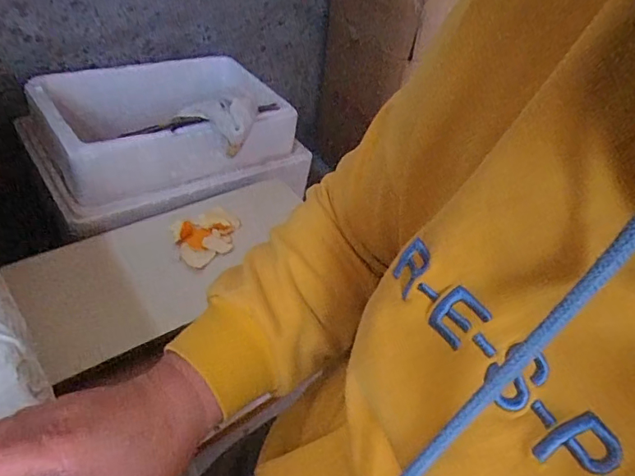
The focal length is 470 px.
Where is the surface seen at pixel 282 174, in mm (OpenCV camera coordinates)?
(-69, -125, 911)

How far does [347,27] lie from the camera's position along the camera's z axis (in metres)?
1.179

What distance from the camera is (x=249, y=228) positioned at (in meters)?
0.903

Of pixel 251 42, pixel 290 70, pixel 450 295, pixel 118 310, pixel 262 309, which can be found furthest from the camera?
pixel 290 70

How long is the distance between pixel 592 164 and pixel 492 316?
0.066 metres

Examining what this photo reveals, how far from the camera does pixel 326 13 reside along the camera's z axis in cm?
121.9

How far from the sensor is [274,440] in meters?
0.378

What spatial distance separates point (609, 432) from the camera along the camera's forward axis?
0.493 ft

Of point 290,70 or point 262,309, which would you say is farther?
point 290,70

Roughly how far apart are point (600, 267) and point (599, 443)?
0.060m

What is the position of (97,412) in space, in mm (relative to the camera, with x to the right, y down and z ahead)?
(-126, 100, 267)

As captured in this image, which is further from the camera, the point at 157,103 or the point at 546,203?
the point at 157,103

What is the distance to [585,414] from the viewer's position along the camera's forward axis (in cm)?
15.7

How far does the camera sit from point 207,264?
27.55 inches

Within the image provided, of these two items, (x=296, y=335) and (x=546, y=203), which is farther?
(x=296, y=335)

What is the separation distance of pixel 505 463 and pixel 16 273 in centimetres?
68.1

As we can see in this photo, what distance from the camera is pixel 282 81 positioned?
1.249m

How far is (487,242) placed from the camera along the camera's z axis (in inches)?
6.83

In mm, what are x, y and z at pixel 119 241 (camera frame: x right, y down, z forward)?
(-314, 6, 737)

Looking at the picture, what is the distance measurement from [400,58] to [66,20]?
0.648 m

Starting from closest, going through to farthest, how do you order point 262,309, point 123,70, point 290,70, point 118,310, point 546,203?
point 546,203
point 262,309
point 118,310
point 123,70
point 290,70

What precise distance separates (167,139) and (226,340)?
1.766 feet

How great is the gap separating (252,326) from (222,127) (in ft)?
1.845
